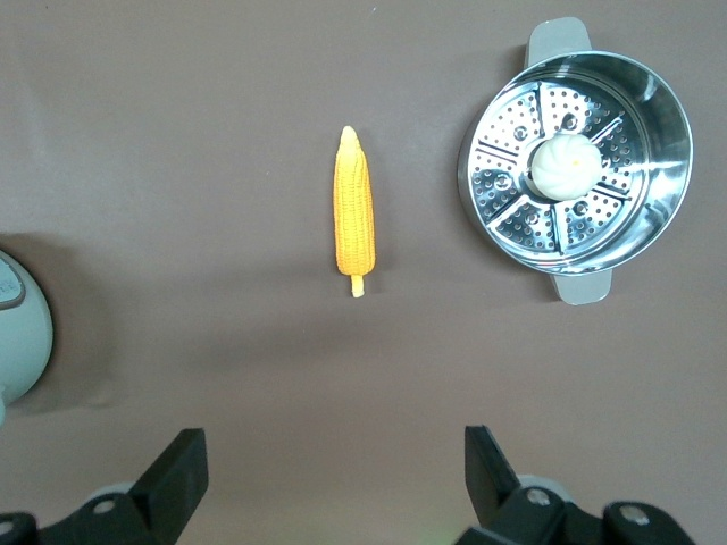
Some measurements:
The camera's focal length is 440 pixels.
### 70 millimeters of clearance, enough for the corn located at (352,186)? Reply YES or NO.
YES.

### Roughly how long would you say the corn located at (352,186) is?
Around 210 millimeters.

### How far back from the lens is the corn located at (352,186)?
Around 521 millimeters.

